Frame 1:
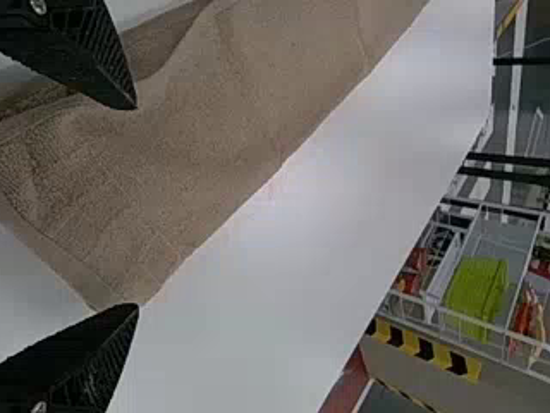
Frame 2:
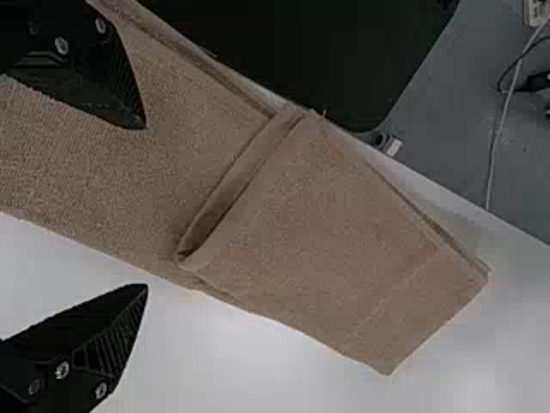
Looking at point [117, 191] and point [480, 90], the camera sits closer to point [117, 191].
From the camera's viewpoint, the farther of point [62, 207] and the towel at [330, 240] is the towel at [330, 240].
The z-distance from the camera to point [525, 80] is 124.7 cm.
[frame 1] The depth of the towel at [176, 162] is 28.6 cm.
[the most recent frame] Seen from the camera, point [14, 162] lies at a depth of 24.5 cm.
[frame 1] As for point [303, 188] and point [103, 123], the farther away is point [303, 188].
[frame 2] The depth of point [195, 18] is 65.8 cm.
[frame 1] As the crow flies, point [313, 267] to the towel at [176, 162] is 26.1 cm.
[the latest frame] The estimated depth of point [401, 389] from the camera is 50.4 cm.
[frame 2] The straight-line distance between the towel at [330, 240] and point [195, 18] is 52.1 cm.
